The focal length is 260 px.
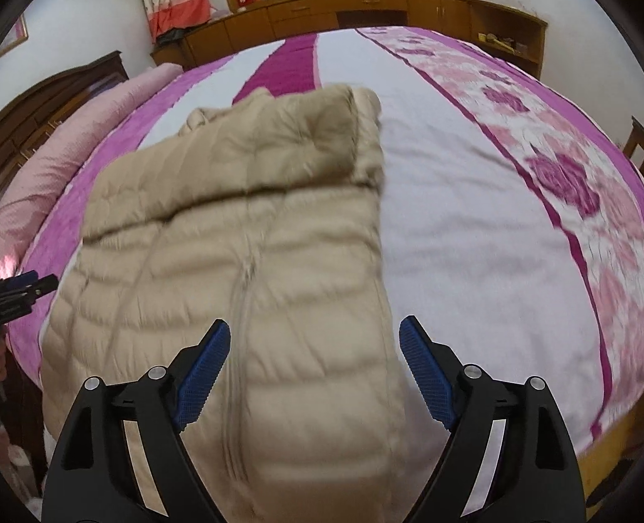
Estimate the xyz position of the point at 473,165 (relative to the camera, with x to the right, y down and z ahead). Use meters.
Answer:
(0.158, -0.098, 0.216)

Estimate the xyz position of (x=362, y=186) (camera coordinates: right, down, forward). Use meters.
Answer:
(0.034, -0.063, 0.203)

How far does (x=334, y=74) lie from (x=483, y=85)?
30.8 centimetres

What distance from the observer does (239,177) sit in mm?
219

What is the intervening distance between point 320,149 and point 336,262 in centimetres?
11.2

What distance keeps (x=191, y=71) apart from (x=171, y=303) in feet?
5.336

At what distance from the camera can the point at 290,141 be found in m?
0.223

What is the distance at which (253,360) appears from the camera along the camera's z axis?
130mm

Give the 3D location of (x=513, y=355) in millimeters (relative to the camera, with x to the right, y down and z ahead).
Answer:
(125, 62, 121)

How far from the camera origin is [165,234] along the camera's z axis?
22.3 centimetres

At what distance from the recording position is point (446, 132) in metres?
0.251

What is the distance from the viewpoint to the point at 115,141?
59.0 cm

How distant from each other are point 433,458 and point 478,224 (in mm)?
176

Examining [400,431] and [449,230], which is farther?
[449,230]

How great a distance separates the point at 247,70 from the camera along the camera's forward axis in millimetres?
617

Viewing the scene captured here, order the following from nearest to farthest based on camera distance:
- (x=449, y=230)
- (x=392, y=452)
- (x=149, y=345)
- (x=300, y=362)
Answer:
(x=392, y=452), (x=300, y=362), (x=149, y=345), (x=449, y=230)

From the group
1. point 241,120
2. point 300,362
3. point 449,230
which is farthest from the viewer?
point 241,120

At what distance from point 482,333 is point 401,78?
44.7cm

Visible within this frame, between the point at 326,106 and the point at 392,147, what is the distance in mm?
88

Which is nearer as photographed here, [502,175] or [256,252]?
[256,252]

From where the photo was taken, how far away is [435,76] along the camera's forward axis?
35.9 cm

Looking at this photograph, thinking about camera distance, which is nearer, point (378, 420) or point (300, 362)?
point (378, 420)

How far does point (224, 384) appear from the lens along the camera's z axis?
126 mm
